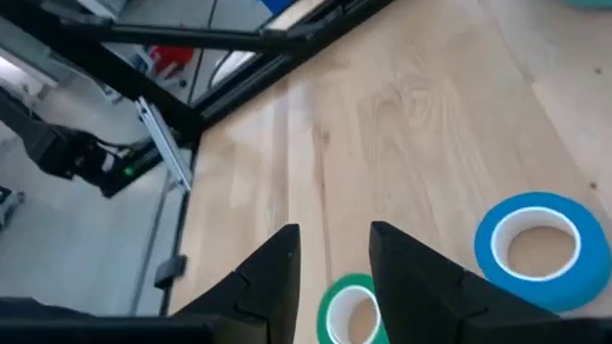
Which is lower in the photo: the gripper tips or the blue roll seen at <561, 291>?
the blue roll seen at <561, 291>
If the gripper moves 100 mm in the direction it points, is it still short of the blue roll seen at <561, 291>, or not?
no
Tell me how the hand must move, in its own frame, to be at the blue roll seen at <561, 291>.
4.8 in right, 2.6 in down, 2.4 in forward
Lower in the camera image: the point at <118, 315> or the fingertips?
the point at <118, 315>
